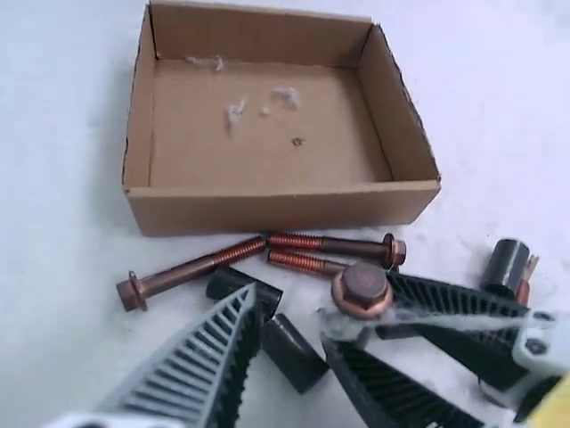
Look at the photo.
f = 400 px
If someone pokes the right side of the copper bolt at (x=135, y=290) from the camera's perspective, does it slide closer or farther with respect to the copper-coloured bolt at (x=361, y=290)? Farther.
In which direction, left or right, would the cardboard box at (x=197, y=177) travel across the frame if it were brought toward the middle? Right.
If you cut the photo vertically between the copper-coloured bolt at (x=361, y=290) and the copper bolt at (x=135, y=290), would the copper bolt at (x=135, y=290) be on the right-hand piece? No.
